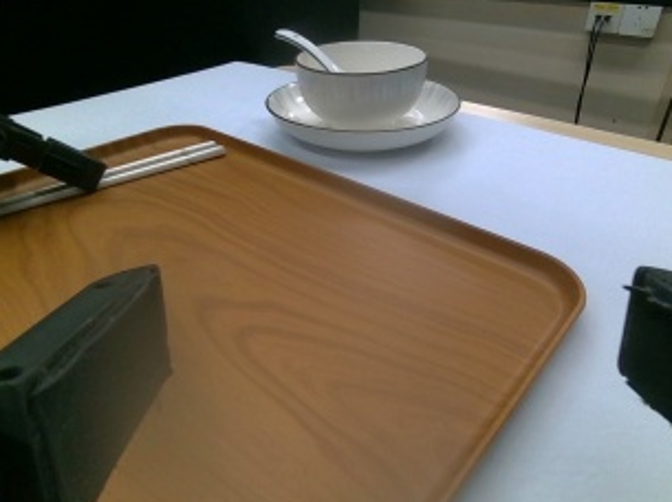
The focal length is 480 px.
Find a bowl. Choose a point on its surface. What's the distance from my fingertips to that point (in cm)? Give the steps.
Where the fingertips would meet: at (387, 278), depth ≈ 11.2 cm
Bowl: at (362, 97), depth ≈ 38.6 cm
Ahead = object depth - fingertip depth = 38.6 - 11.2 = 27.4 cm
Right of the fingertips ≈ 0.2 cm
Down from the fingertips ≈ -12.9 cm
Distance = √(ahead² + right² + down²) = √(27.4² + 0.2² + (-12.9)²) = 30.3 cm
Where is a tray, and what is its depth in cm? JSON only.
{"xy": [371, 322], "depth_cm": 23.5}
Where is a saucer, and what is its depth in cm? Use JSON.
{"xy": [406, 126], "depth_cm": 42.3}
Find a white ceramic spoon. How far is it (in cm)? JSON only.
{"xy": [287, 36], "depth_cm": 43.4}
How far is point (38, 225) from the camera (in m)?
0.315
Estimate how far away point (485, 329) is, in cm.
23.1
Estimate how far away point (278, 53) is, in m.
1.200
